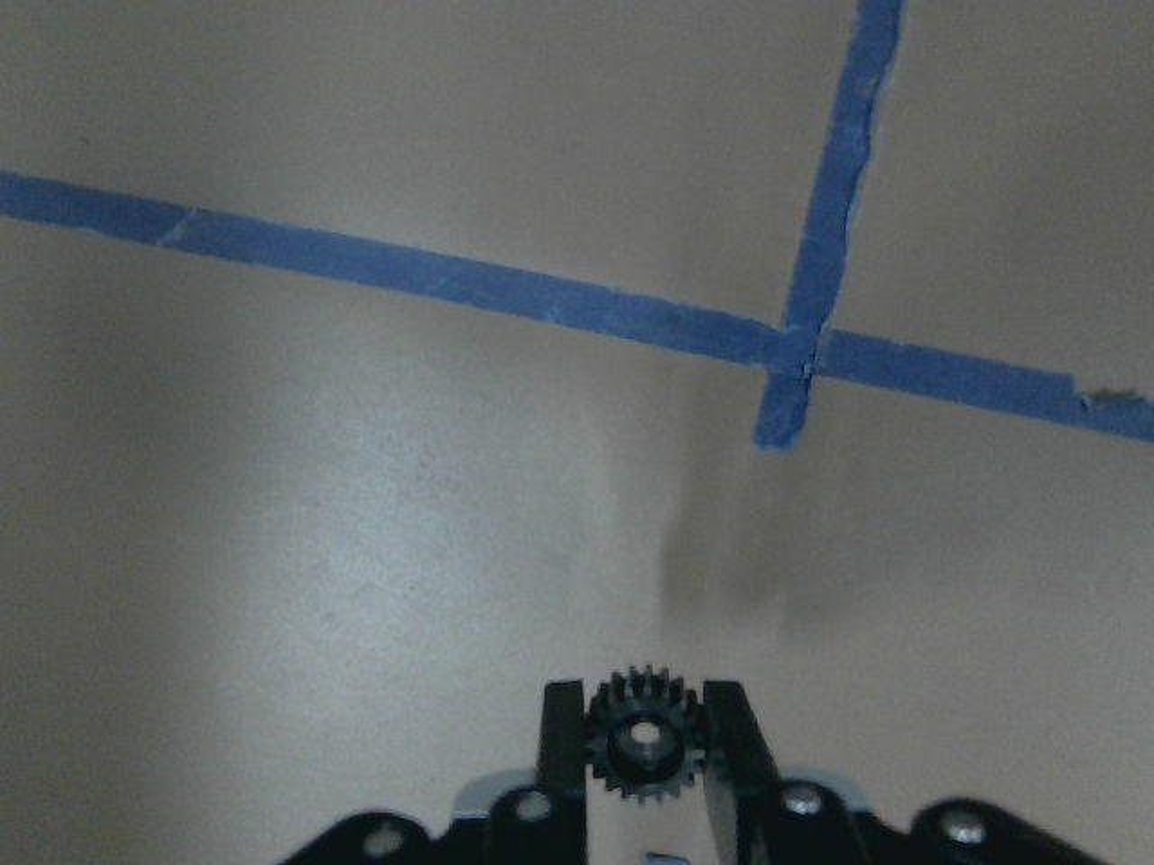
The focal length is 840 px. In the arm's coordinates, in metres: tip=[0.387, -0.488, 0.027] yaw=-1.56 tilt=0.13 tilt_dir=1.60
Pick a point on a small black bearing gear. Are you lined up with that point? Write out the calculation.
Small black bearing gear: pixel (642, 721)
Spot straight below the gripper: (642, 734)
Error right in the image ≈ 0.000 m
Error up in the image ≈ 0.006 m
Image right, in the arm's axes = (cos(yaw), sin(yaw)) = (cos(-1.56), sin(-1.56)) = (0.011, -1.000)
Image up, in the arm's axes = (-sin(yaw), cos(yaw)) = (1.000, 0.011)
Move = error right × image right + error up × image up = 0.000 × (0.011, -1.000) + 0.006 × (1.000, 0.011) = (0.006, 0.000) m
New position = tip + move = (0.387, -0.488) + (0.006, 0.000) = (0.393, -0.488) m
Distance to move = √(0.006² + 0.000²) = 0.006 m
Lined up (within 0.02 m)? 0.006 < 0.02, so yes
